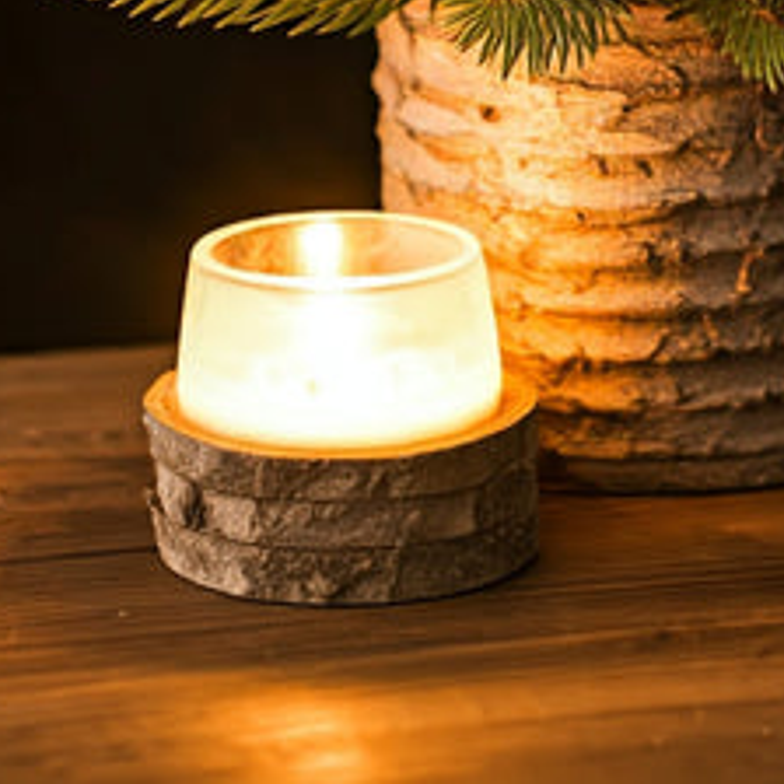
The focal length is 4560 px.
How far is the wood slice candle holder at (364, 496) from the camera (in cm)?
99.5
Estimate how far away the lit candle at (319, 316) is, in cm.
99.8
